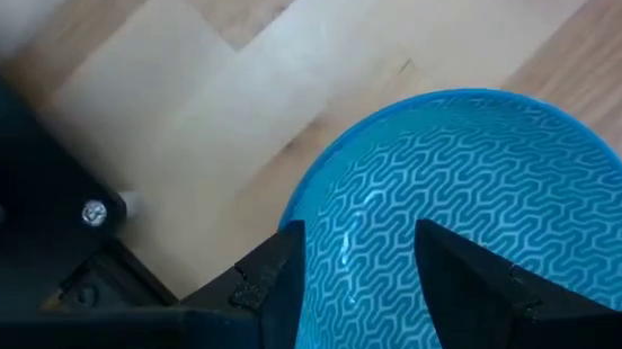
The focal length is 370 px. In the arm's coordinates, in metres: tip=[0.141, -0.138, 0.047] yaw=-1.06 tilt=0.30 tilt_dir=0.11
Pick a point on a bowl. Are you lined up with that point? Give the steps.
Bowl: pixel (471, 215)
Where the gripper would land: (343, 215)
Offset right in the picture ≈ 0.051 m
Offset up in the picture ≈ 0.000 m
Picture right, in the arm's axes = (cos(yaw), sin(yaw)) = (cos(-1.06), sin(-1.06)) = (0.489, -0.872)
Picture up, in the arm's axes = (-sin(yaw), cos(yaw)) = (0.872, 0.489)
Move = offset right · picture right + offset up · picture up = 0.051 · (0.489, -0.872) + 0.000 · (0.872, 0.489) = (0.025, -0.044) m
Goal = tip + move = (0.141, -0.138) + (0.025, -0.044) = (0.166, -0.182) m
Length of the move = √(0.025² + (-0.044)²) = 0.051 m
Lined up (within 0.02 m)? 0.051 ≥ 0.02, so no
